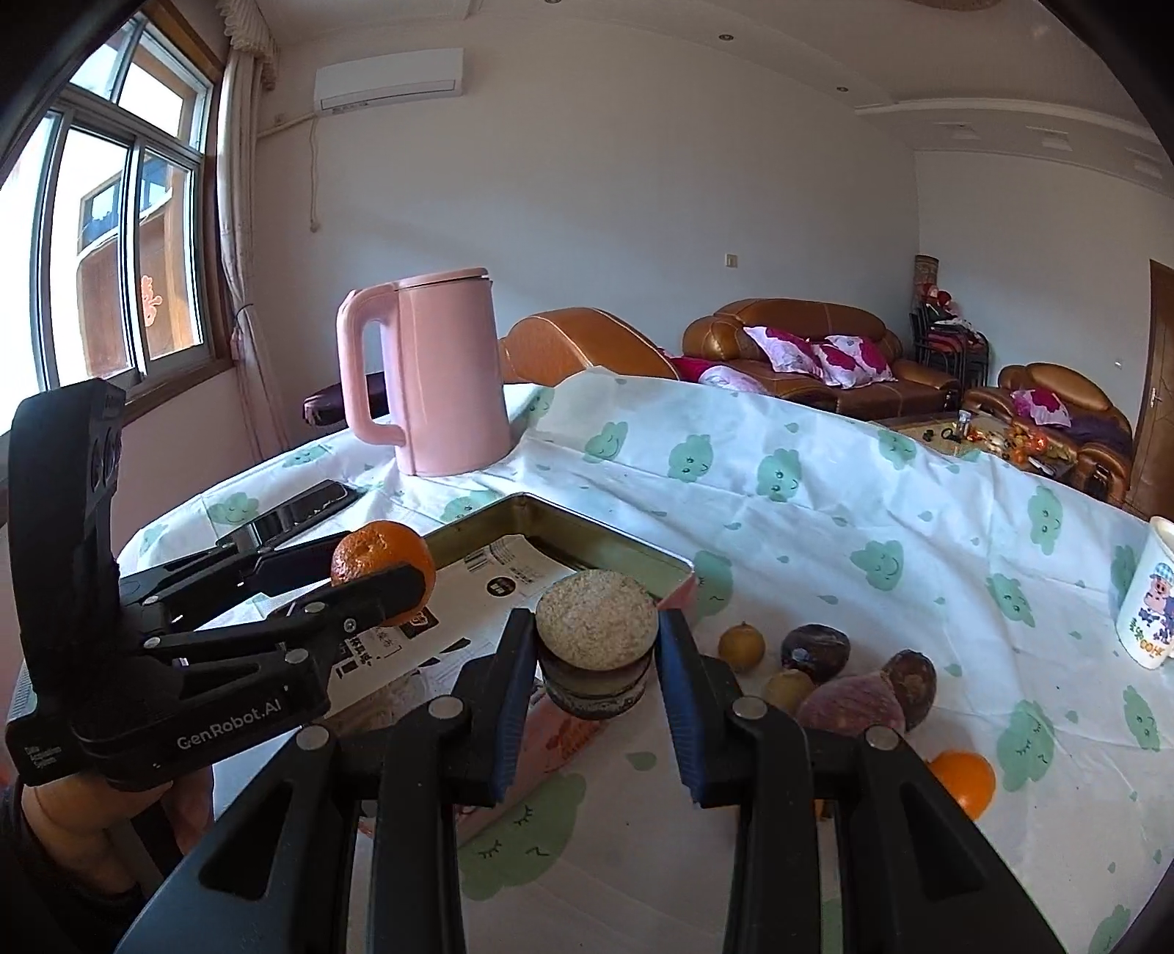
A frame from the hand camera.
Tell me how wide the round brown layered snack @ (596, 617) is.
=> 3.1 centimetres
Give me the direct distance from the dark round fruit @ (817, 650) to the round brown layered snack @ (596, 617).
=> 14.9 centimetres
Tell me how far into the scene the round brown layered snack @ (596, 617) sits, measured from the camera.
=> 11.4 centimetres
